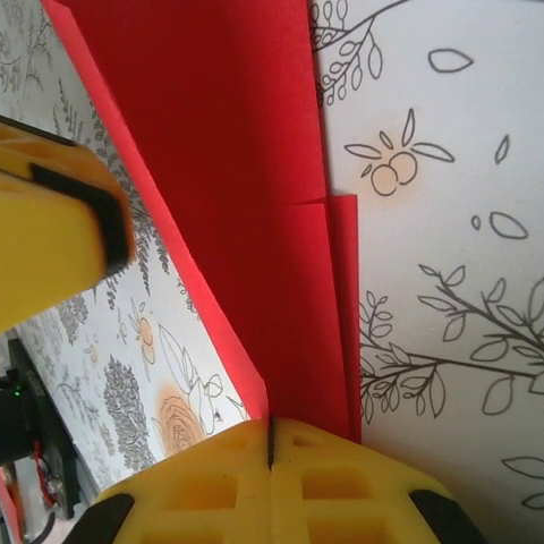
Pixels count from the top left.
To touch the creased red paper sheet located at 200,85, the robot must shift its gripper 13 millimeters to the left, 68 millimeters up and 22 millimeters forward.
